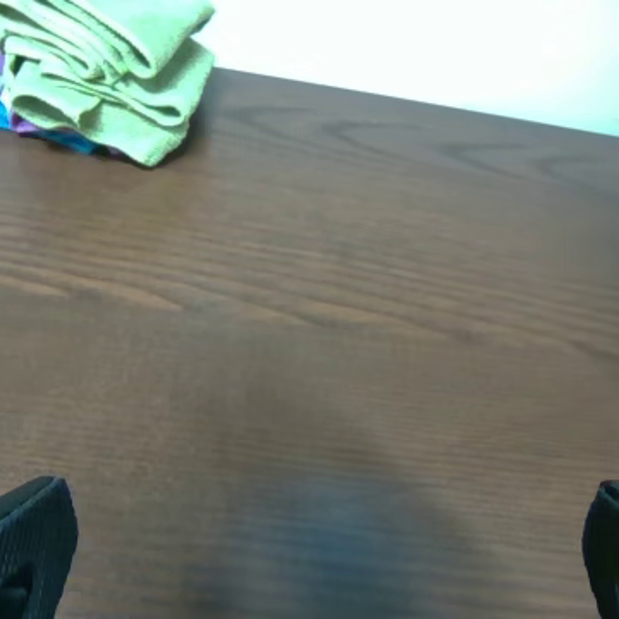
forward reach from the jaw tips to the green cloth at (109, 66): 325 millimeters
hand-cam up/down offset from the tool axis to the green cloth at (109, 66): 56 millimeters up
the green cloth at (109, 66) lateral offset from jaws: 142 millimeters to the left
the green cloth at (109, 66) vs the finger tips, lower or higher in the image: higher
